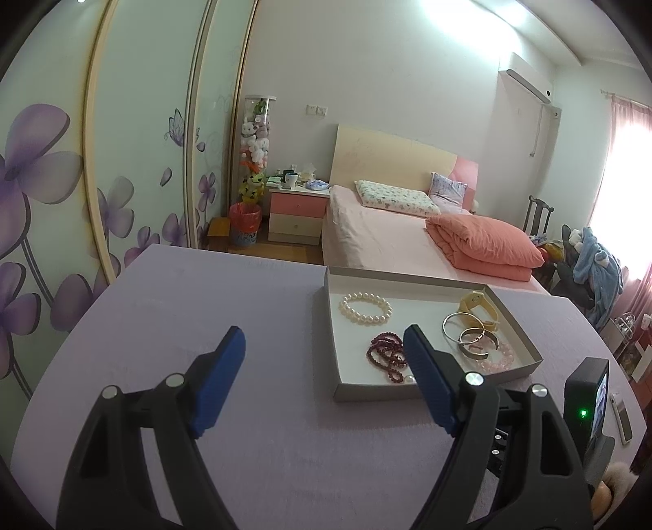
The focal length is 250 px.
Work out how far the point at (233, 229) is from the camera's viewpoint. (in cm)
181.5
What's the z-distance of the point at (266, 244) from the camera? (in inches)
78.0
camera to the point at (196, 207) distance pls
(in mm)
1411
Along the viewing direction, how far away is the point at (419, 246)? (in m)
1.386
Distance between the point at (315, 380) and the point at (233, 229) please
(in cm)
175.9
